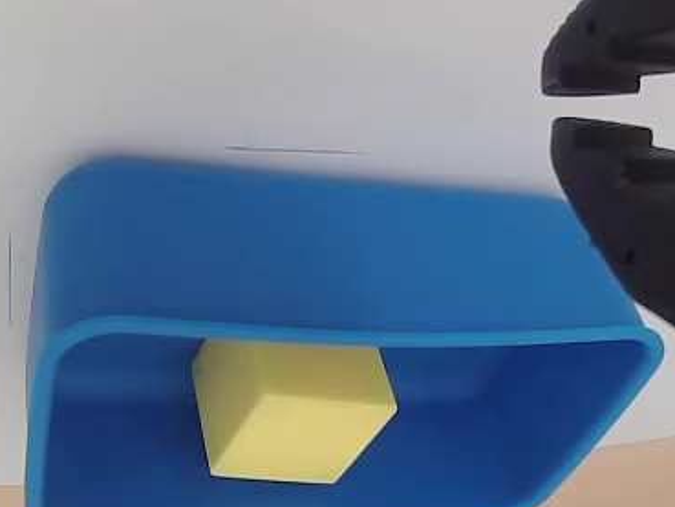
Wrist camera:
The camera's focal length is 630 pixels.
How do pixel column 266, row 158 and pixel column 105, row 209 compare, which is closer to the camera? pixel column 105, row 209
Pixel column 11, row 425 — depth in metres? 0.333
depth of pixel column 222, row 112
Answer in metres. 0.254
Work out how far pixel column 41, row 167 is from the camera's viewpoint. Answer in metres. 0.251
